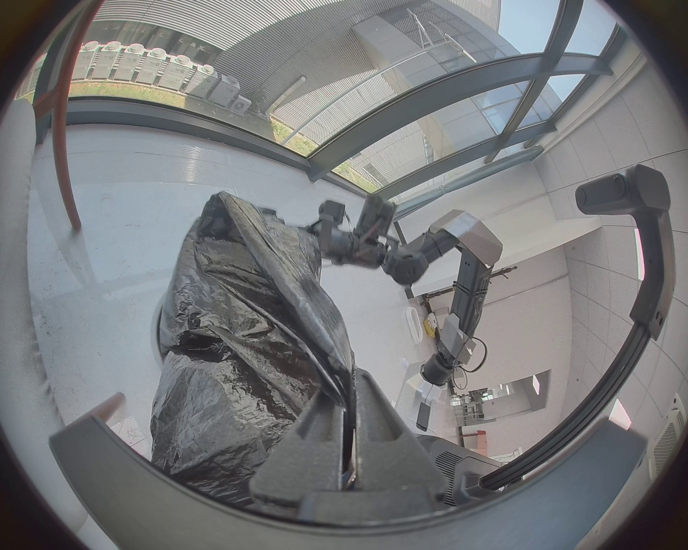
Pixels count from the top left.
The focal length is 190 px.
<question>From the camera, how far is point <300, 193>? (Unit: centimeters) Leave out the unit.</question>
<answer>100.1</answer>
<question>From the camera, how far is point <281, 155>? (Unit: centimeters) Leave out the unit.</question>
<answer>87.3</answer>
<question>From the camera, how far is point <260, 159>? (Unit: centimeters) Leave out the unit.</question>
<answer>78.6</answer>
<question>From the camera, how far is point <259, 139>? (Unit: centimeters) Leave out the unit.</question>
<answer>73.5</answer>
<question>From the camera, how far is point <260, 197>? (Unit: centimeters) Leave out the unit.</question>
<answer>73.6</answer>
<question>From the camera, how far is point <342, 152>? (Unit: centimeters) Leave out the unit.</question>
<answer>94.8</answer>
<question>Please report the distance between the lens and point <430, 372>. (Unit: centimeters) Leave out the unit.</question>
<answer>51.6</answer>
<question>How long would a straight line from point <430, 372> to point <260, 159> be? (Unit: centimeters) Leave out the unit.</question>
<answer>115.4</answer>
